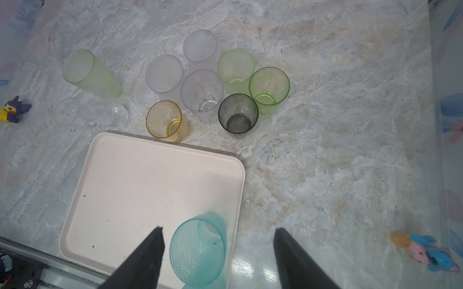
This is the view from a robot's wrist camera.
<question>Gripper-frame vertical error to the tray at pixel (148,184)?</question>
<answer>Go 15.7 centimetres down.</answer>
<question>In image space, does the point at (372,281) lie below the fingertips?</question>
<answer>Yes.</answer>
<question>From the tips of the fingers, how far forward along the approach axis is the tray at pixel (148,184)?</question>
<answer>The tray at pixel (148,184): 23.4 centimetres.</answer>
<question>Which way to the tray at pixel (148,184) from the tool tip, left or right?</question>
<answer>Looks like left.</answer>
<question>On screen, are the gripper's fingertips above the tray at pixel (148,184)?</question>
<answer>No.</answer>
